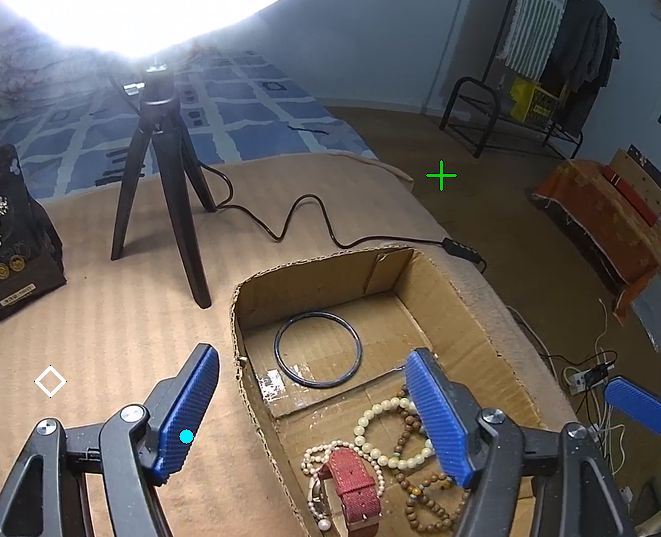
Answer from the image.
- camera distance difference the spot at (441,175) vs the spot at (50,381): 112 centimeters
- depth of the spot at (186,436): 7 centimeters
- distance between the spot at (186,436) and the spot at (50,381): 22 centimeters
